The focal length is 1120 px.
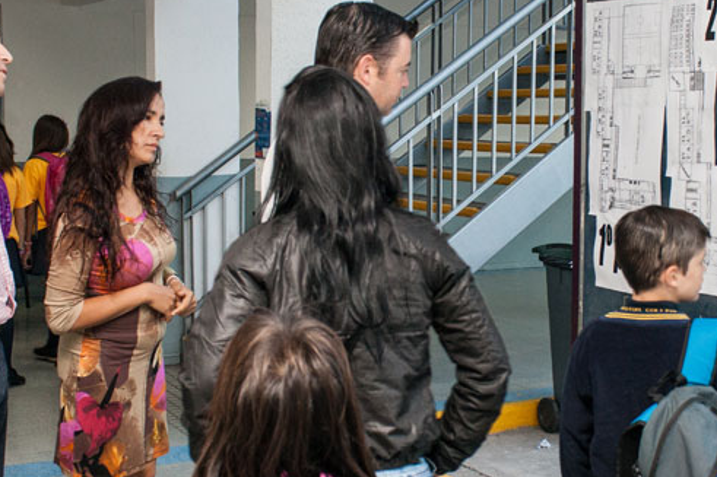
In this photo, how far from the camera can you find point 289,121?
2041 mm

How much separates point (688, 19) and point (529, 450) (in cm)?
318

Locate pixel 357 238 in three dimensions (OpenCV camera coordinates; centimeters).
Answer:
(0, 0, 202)

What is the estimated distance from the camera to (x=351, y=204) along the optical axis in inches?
79.5

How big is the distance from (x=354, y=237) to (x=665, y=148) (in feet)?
4.63

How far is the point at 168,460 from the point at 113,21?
8404mm

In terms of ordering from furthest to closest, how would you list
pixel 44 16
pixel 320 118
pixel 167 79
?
pixel 44 16, pixel 167 79, pixel 320 118

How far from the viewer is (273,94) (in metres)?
6.56

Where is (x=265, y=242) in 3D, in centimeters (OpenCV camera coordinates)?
(-17, 1, 208)

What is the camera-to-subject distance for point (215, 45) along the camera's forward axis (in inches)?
329

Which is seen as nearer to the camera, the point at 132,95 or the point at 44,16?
the point at 132,95

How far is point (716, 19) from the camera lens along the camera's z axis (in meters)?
2.89

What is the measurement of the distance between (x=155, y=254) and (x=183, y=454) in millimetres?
2477

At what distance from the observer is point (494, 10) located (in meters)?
11.2

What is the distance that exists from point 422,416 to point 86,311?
1417 mm

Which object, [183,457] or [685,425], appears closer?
[685,425]

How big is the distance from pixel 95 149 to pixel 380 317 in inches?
58.2

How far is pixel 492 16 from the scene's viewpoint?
11215 mm

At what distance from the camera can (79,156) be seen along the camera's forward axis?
326cm

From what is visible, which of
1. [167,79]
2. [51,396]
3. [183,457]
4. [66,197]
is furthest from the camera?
[167,79]

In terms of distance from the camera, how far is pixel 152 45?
27.4 feet

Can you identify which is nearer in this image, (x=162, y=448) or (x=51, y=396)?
(x=162, y=448)

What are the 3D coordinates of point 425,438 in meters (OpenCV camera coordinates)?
(0.13, 0.38, 2.13)
